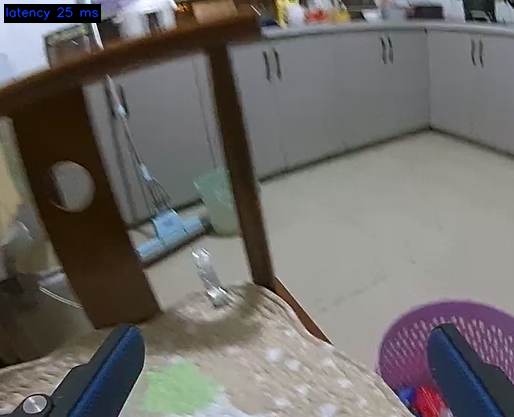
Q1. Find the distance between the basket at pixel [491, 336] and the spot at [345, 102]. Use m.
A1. 1.69 m.

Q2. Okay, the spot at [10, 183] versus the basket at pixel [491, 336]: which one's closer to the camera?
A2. The basket at pixel [491, 336].

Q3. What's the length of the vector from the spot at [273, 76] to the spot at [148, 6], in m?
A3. 0.69 m.

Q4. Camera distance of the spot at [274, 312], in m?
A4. 0.42 m.

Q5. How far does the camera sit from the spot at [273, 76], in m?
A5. 1.65 m.

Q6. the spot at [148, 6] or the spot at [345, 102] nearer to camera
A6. The spot at [148, 6].

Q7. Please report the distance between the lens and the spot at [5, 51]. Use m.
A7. 1.47 m.

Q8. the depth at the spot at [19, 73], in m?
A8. 1.55 m.

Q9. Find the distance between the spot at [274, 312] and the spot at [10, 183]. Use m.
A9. 0.53 m.

